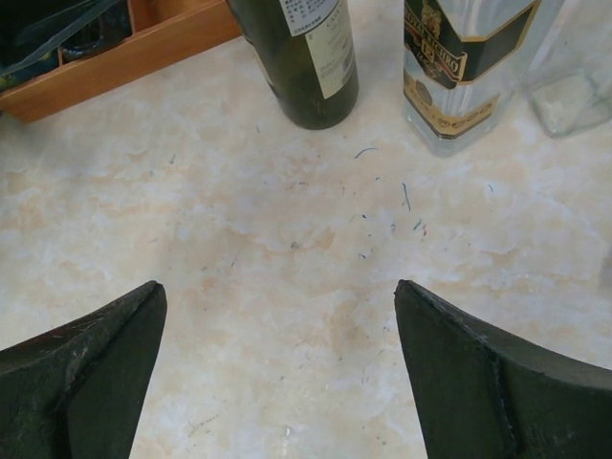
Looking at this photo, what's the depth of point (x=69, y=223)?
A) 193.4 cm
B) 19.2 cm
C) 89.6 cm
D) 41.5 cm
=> D) 41.5 cm
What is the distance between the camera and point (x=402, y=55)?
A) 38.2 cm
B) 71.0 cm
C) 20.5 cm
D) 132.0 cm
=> A) 38.2 cm
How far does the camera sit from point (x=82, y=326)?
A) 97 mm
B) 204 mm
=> A) 97 mm
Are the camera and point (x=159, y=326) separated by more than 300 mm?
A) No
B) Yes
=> A) No
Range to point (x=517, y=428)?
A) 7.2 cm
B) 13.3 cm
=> A) 7.2 cm
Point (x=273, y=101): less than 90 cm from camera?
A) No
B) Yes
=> B) Yes
